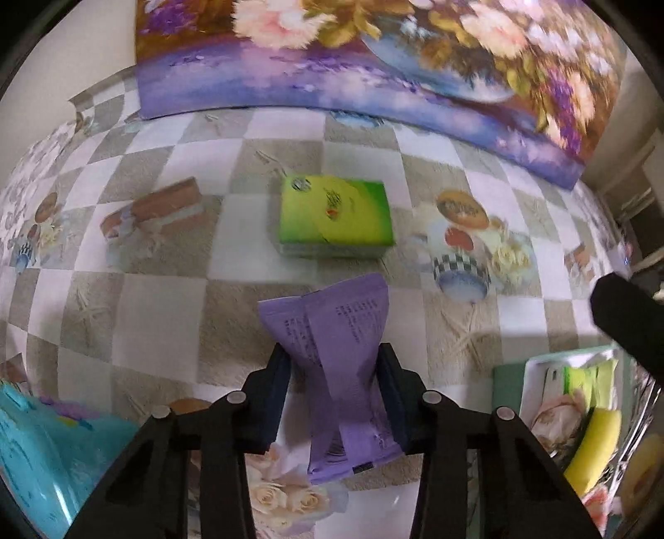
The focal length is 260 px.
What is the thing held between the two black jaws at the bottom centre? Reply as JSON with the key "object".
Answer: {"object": "purple wrapped packet"}
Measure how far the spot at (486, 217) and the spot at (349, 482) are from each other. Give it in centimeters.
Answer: roughly 22.5 cm
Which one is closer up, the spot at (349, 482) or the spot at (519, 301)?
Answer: the spot at (349, 482)
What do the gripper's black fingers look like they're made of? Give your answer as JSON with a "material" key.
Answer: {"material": "plastic"}
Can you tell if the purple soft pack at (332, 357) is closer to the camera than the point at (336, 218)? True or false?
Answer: true
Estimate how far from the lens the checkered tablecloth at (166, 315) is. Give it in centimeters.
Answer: roughly 13.0 cm
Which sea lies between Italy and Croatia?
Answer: The Adriatic Sea
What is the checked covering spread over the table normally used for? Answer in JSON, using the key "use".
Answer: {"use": "covering and protecting a table"}
